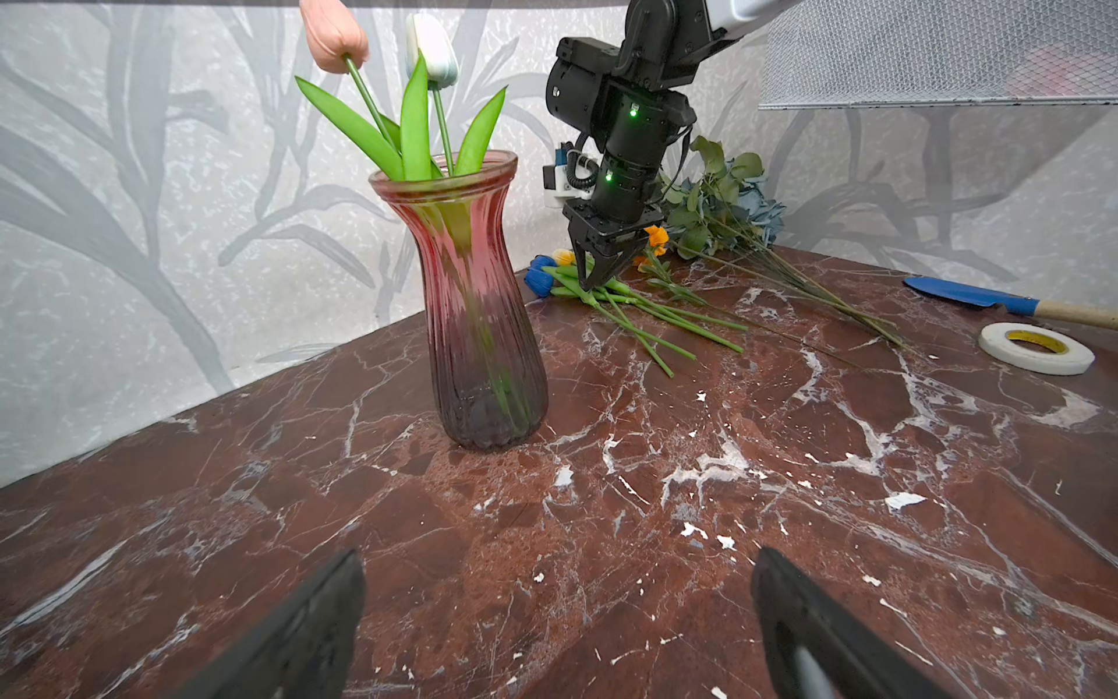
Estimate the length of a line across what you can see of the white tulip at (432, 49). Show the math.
Real size ≈ 3.2 cm
Edge pixels: (406, 51), (453, 49)
Apparent size = √((453 − 406)² + (51 − 49)²) = 47 px
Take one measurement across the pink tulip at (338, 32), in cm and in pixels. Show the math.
Real size ≈ 3.2 cm
Edge pixels: (307, 40), (361, 28)
Apparent size = √((361 − 307)² + (40 − 28)²) = 55 px
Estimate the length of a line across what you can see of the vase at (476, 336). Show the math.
Real size ≈ 20.6 cm
Edge pixels: (445, 178), (499, 448)
Apparent size = √((499 − 445)² + (448 − 178)²) = 275 px
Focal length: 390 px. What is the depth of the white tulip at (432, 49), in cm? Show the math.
Distance from the camera = focal length × real size / apparent size = 390 × 3.2 / 47 = 26.6 cm
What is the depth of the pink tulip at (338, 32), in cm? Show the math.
Distance from the camera = focal length × real size / apparent size = 390 × 3.2 / 55 = 22.7 cm
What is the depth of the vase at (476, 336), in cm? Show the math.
Distance from the camera = focal length × real size / apparent size = 390 × 20.6 / 275 = 29.2 cm
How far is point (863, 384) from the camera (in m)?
0.38
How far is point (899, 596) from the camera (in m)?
0.23
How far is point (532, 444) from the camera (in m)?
0.35
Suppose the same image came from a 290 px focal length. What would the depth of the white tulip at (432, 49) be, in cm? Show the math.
Distance from the camera = focal length × real size / apparent size = 290 × 3.2 / 47 = 19.7 cm
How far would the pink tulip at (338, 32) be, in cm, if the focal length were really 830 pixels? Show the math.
Distance from the camera = focal length × real size / apparent size = 830 × 3.2 / 55 = 48.3 cm
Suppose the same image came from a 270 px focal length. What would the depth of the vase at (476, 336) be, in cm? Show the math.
Distance from the camera = focal length × real size / apparent size = 270 × 20.6 / 275 = 20.2 cm
